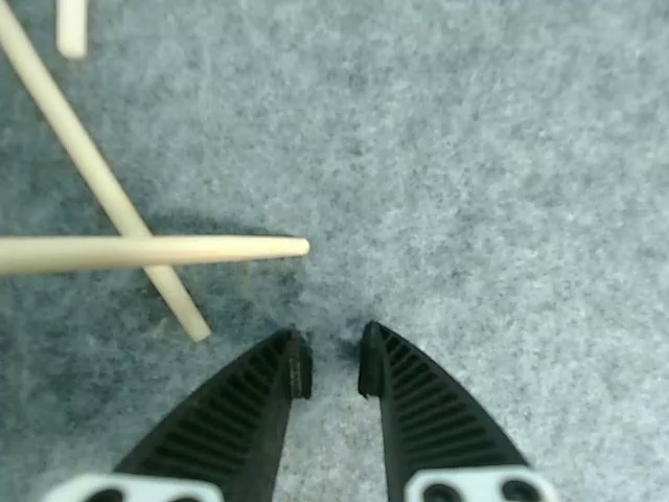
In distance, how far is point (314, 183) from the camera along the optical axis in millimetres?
113

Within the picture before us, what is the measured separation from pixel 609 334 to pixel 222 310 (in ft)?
0.319

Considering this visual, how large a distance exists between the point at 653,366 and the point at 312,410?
0.088 m

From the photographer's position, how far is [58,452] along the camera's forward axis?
0.115 meters

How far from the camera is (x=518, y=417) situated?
0.397ft

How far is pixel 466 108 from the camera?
0.370 feet

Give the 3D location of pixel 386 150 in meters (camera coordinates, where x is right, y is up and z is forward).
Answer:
(0.010, 0.024, 0.113)

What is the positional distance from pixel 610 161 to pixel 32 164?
0.137m

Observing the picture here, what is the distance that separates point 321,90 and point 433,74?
0.027 m

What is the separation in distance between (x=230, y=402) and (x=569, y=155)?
96 mm

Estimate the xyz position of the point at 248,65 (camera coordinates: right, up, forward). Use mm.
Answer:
(-23, 43, 110)

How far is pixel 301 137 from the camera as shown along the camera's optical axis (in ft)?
0.367

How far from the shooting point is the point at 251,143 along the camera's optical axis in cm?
11.1

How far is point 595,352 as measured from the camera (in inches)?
4.73

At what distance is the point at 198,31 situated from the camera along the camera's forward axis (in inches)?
4.26

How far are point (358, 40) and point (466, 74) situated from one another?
0.027 meters

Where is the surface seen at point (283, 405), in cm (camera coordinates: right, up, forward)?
(-1.4, -3.5, 10.8)

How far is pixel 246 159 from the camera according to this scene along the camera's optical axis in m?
0.112
